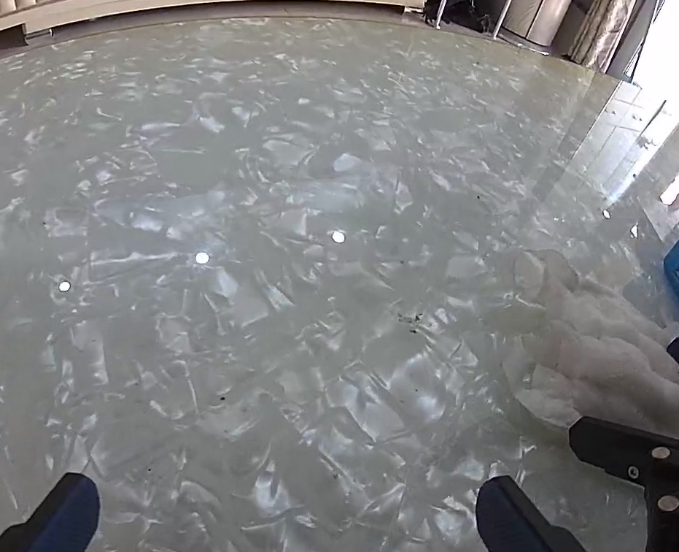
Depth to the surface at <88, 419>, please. 12.6 cm or so.
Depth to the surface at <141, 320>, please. 15.1 cm or so.
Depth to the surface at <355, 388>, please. 15.5 cm or so.
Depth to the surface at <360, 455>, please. 14.1 cm or so.
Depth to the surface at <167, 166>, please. 20.0 cm or so.
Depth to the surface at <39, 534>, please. 6.0 cm or so.
